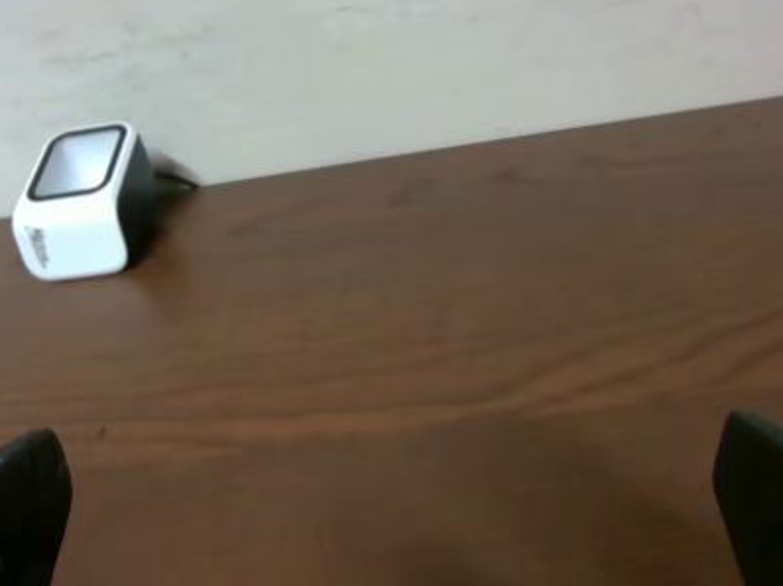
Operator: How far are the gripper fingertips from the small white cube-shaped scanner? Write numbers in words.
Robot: Forty-four centimetres
